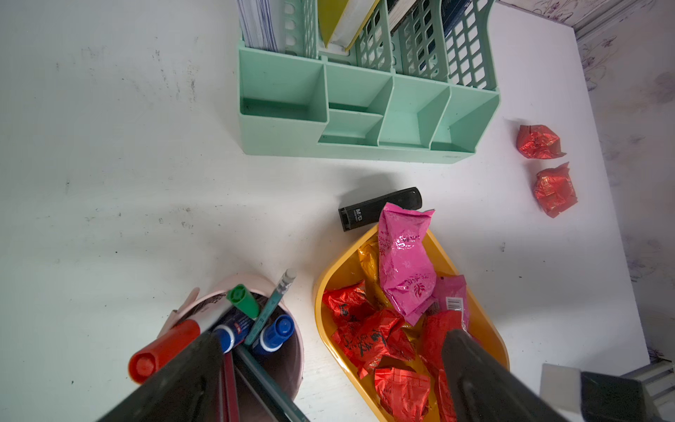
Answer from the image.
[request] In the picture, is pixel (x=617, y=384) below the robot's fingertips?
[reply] Yes.
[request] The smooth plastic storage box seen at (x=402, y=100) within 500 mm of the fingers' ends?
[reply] yes
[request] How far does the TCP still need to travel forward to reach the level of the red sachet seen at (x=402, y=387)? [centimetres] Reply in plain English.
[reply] The approach depth from the fingertips to the red sachet seen at (x=402, y=387) is about 7.2 cm.
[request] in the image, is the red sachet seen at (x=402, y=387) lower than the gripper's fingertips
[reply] Yes.
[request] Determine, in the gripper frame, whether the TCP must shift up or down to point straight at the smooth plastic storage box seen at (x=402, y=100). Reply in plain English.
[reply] For pointing at the smooth plastic storage box seen at (x=402, y=100), the required vertical shift in the end effector's frame is up.
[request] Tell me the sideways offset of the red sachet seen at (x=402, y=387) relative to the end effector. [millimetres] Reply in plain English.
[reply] I need to move sideways to line up with the red sachet seen at (x=402, y=387), and the move is 68 mm to the right.
